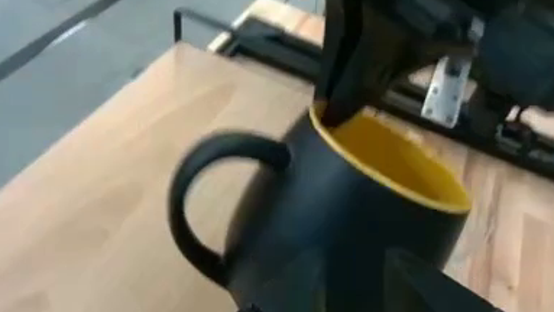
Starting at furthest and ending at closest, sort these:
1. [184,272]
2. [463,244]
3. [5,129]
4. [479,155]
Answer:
[5,129] > [479,155] > [463,244] > [184,272]

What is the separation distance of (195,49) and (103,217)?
20.3 centimetres

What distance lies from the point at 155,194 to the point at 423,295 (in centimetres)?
27.7

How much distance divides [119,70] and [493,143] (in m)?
1.540

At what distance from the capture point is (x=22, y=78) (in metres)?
1.742

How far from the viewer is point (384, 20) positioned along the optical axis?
196mm

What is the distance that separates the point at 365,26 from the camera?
212mm

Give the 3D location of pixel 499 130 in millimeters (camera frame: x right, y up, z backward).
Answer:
(311, 35, -633)

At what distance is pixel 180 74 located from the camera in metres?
0.426

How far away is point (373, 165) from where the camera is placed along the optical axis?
24.9 cm

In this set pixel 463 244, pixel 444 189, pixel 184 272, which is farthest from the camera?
pixel 463 244

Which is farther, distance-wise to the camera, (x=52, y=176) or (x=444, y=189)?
(x=52, y=176)

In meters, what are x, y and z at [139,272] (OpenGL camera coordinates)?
(-0.083, -0.071, -0.289)

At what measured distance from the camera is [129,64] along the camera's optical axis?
6.168 feet

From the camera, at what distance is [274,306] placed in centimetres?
7.3

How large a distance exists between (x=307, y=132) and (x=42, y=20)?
6.838 ft

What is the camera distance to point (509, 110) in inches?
24.31

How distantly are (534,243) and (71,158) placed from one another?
0.509 meters

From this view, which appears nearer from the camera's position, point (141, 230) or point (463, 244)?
point (141, 230)

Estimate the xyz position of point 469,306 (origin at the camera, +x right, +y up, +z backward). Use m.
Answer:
(0.031, -0.024, -0.071)

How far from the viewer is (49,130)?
5.228 ft

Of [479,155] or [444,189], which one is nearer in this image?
[444,189]

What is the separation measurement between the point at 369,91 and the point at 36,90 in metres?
1.741
